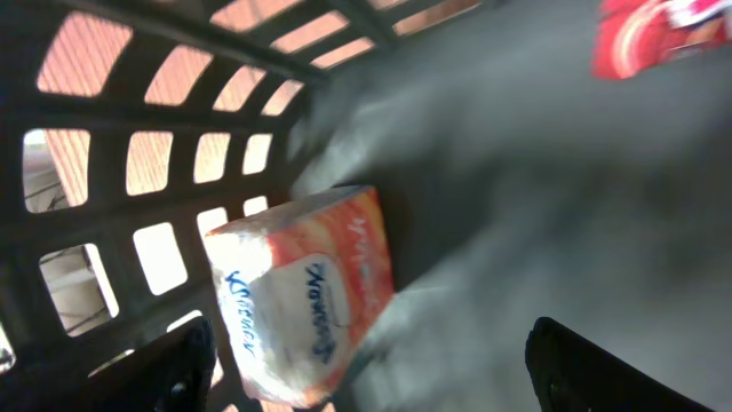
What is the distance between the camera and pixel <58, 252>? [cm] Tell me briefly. I'd say 9.1 centimetres.
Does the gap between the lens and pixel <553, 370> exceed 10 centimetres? no
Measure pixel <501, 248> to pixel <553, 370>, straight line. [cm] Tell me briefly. About 7.3 centimetres.
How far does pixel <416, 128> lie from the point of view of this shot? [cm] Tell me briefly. It's roughly 15.2 centimetres from the lens.
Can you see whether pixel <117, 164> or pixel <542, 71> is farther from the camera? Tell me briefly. Pixel <542, 71>, I'd say.
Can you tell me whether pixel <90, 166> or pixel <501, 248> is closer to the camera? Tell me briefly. Pixel <90, 166> is the nearer one.
